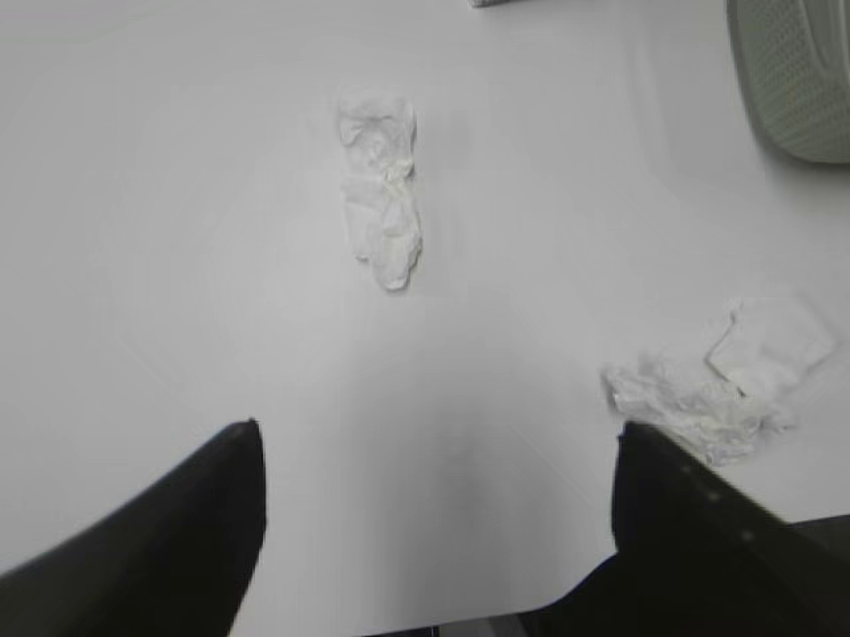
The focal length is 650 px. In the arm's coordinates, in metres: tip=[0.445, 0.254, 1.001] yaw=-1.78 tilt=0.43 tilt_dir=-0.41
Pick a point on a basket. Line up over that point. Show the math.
Basket: at (796, 80)
Spot straight below the gripper: (392, 378)
Gap right in the image ≈ 0.185 m
Gap up in the image ≈ 0.145 m
Image right, in the arm's axes = (cos(yaw), sin(yaw)) = (cos(-1.78), sin(-1.78)) = (-0.208, -0.978)
Image up, in the arm's axes = (-sin(yaw), cos(yaw)) = (0.978, -0.208)
Move = gap right × image right + gap up × image up = 0.185 × (-0.208, -0.978) + 0.145 × (0.978, -0.208) = (0.103, -0.211) m
Goal = tip + move = (0.445, 0.254) + (0.103, -0.211) = (0.548, 0.043) m
Length of the move = √(0.103² + (-0.211)²) = 0.235 m
Lined up before moving (within 0.02 m)? 0.235 ≥ 0.02, so no
